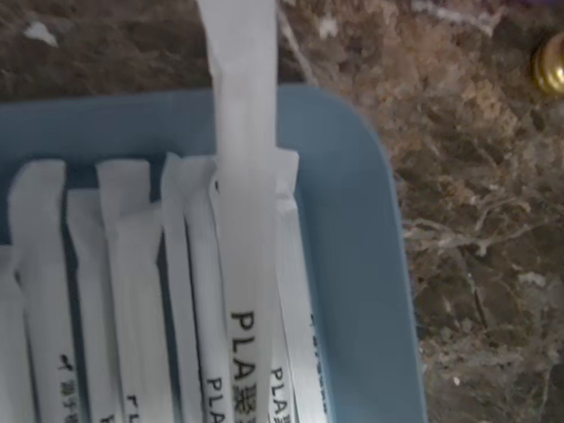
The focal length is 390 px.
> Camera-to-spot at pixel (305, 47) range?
15.4 cm.
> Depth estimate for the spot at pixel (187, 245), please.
12.3 cm.
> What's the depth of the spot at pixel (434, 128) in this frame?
17.4 cm.
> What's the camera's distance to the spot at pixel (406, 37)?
17.2 cm.
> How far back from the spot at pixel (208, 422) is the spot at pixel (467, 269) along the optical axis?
5.5 cm.
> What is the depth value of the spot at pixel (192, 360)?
11.9 cm.
